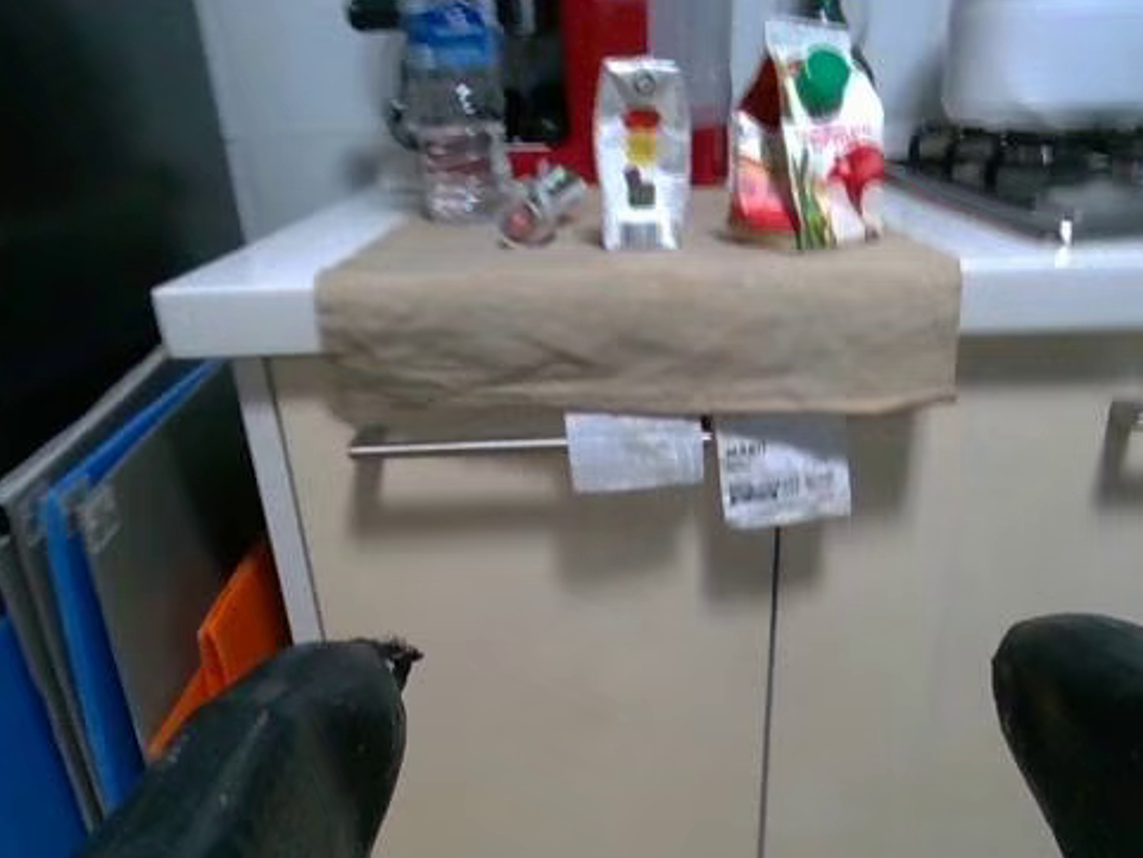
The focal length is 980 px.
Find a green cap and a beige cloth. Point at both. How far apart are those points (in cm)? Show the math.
Green cap: at (823, 81), depth ≈ 51.2 cm
Beige cloth: at (642, 314), depth ≈ 49.1 cm
Gap across the image ≈ 16.0 cm
Depth gap = 51.2 − 49.1 = 2.1 cm
Straight-line distance = √(gap across the image² + depth gap²) = √(16.0² + 2.1²) = 16.1 cm
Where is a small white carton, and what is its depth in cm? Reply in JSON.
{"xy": [642, 150], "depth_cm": 52.8}
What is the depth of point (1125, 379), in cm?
53.8
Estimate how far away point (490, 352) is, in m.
0.499
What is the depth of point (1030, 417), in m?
0.545
